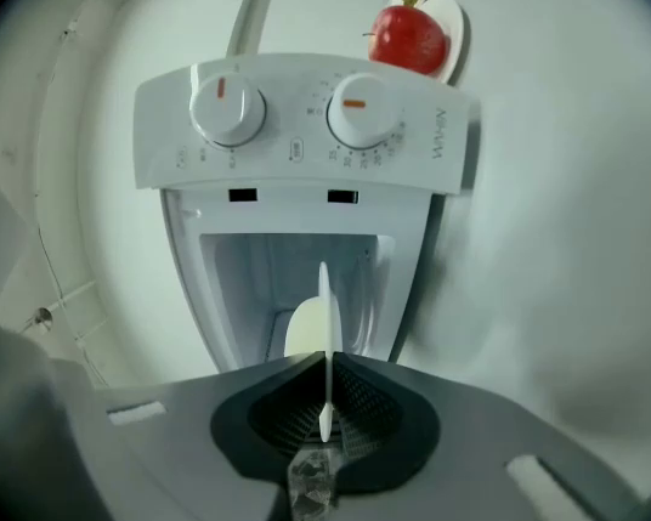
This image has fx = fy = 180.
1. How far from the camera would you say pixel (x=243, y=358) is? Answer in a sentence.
Pixel (x=243, y=358) lies at roughly 23.7cm from the camera.
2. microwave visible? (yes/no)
yes
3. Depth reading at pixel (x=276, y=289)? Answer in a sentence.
Looking through the camera, pixel (x=276, y=289) is about 46.5cm away.
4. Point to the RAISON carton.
This photo doesn't show any RAISON carton.
